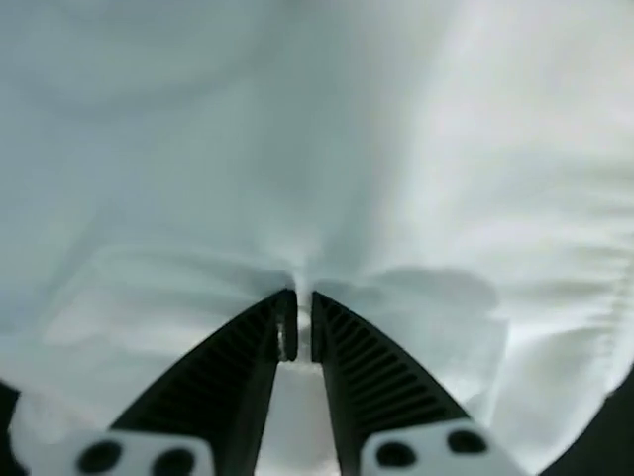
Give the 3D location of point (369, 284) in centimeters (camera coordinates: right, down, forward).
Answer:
(1.2, 1.4, 13.2)

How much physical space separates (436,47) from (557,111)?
0.038 m

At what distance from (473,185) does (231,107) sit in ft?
0.231

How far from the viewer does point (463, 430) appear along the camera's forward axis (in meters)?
0.080

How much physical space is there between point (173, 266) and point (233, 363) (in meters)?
0.041

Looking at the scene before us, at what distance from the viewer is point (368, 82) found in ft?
0.386

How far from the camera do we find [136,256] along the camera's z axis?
0.127 m

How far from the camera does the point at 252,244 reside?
0.128 metres

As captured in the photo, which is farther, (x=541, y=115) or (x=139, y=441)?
(x=541, y=115)

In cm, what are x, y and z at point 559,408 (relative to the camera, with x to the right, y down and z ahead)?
(7.5, 5.5, 14.6)

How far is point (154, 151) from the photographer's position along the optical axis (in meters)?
0.121

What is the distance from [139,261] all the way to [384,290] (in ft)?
0.235

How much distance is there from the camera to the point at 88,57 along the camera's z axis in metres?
0.113

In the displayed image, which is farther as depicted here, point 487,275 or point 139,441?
point 487,275

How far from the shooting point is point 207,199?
12.5cm

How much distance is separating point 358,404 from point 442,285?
0.055m

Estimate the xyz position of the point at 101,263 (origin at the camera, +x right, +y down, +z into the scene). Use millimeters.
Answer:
(-64, 7, 127)

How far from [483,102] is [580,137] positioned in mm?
29

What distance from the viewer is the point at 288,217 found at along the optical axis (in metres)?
0.127

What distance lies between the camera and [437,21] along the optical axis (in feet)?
0.374
